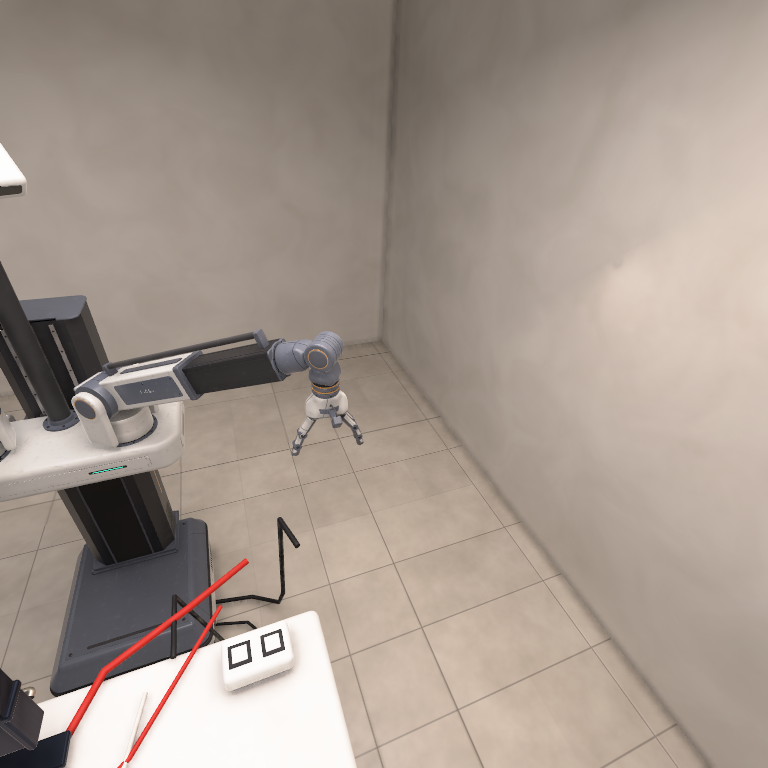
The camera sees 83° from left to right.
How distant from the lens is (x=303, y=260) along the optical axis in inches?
121.48

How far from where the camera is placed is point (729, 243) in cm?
109.0

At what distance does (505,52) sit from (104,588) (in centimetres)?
255.3

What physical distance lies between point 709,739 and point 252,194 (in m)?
3.308

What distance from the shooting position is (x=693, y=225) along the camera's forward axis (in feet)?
3.818

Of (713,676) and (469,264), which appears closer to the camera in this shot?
(713,676)

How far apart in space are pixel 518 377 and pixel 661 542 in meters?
0.852

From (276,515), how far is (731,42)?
7.552 feet

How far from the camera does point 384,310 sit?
3.524 m

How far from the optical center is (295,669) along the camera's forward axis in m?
0.901

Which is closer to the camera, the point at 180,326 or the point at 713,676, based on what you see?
the point at 713,676

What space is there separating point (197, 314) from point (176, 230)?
0.577m

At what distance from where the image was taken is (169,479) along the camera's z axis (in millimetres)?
2319

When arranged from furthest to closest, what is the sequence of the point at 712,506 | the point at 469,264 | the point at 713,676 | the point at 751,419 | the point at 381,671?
the point at 469,264 > the point at 381,671 > the point at 713,676 > the point at 712,506 > the point at 751,419

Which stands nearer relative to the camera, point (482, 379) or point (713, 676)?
point (713, 676)

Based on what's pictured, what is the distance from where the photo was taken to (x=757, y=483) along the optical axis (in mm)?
1124

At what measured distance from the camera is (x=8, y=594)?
5.814ft

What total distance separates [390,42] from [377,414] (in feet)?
7.424

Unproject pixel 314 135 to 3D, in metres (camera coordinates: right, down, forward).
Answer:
(-0.434, -1.553, 2.684)

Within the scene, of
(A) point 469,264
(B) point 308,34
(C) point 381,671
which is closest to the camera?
(C) point 381,671

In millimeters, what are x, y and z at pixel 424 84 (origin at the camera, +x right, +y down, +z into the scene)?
(221, -1631, 2338)

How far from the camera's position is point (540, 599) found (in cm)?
184.9

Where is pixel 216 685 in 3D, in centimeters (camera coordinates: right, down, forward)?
(-34.0, 61.1, 87.1)
